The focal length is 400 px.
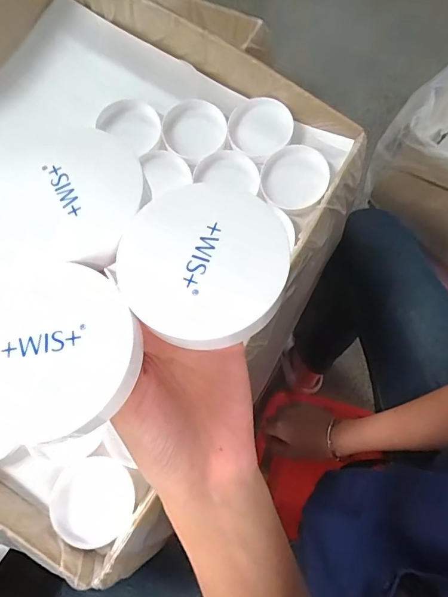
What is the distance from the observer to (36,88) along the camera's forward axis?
19.24 inches

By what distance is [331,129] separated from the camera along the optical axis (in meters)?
0.46

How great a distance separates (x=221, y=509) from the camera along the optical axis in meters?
0.20

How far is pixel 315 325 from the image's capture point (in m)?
0.87

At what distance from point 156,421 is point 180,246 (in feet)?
0.26

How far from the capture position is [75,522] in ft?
1.25

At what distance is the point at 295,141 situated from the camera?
0.47 m

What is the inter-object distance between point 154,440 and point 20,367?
2.57 inches

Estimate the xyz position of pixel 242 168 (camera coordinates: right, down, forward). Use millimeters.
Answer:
(22, -154, 468)

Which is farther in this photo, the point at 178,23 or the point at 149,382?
the point at 178,23

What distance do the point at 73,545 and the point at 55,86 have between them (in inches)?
20.09

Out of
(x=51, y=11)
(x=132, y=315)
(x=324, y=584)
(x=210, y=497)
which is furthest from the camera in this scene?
(x=51, y=11)

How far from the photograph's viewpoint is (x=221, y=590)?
211 millimetres

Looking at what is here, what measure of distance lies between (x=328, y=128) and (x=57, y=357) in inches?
16.63

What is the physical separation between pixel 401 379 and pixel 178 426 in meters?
0.44

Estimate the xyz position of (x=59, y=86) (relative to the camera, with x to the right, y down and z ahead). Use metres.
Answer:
(-0.202, -0.261, 0.486)

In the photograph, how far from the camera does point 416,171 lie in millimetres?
700

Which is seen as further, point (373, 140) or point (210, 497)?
point (373, 140)

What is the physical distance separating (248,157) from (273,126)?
0.05 m

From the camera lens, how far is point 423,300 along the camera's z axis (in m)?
0.55

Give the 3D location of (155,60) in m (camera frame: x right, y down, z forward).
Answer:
(-0.090, -0.311, 0.517)

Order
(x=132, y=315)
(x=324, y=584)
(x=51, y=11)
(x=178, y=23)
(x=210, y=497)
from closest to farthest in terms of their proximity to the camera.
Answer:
(x=132, y=315) → (x=210, y=497) → (x=324, y=584) → (x=178, y=23) → (x=51, y=11)

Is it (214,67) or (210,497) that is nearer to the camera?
(210,497)
